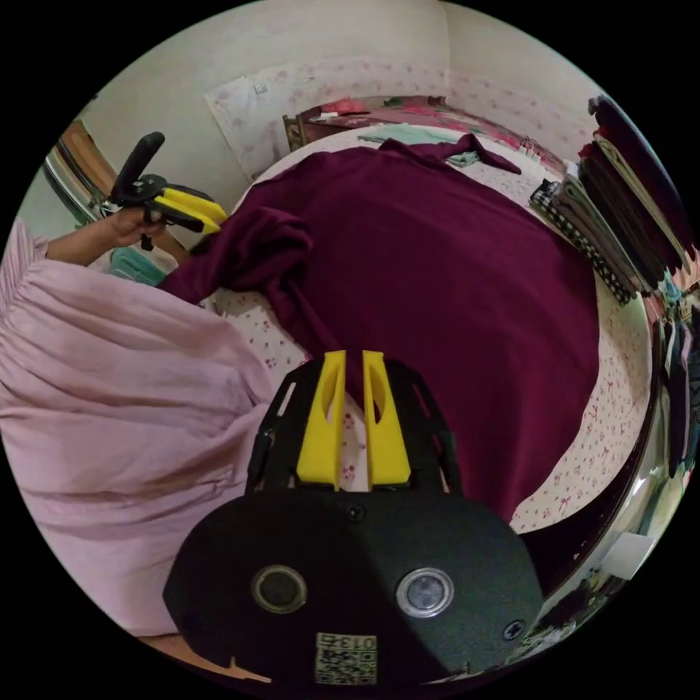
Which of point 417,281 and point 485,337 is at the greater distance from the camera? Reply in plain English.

From the camera's viewpoint, the farther of point 417,281 and point 485,337 is point 417,281.

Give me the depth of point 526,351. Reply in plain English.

From where the picture was taken, point 526,351 is about 201 millimeters away.

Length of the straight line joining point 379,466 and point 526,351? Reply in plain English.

The segment joining point 379,466 and point 526,351 has a length of 257 millimeters.

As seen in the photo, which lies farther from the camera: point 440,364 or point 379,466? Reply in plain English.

Between point 440,364 and point 379,466, the one lying at greater depth is point 440,364.

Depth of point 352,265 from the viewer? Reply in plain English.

The distance from the camera to point 352,265 comes out to 266 millimeters.

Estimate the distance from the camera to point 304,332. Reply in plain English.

The distance from the camera to point 304,332 is 239 millimeters.

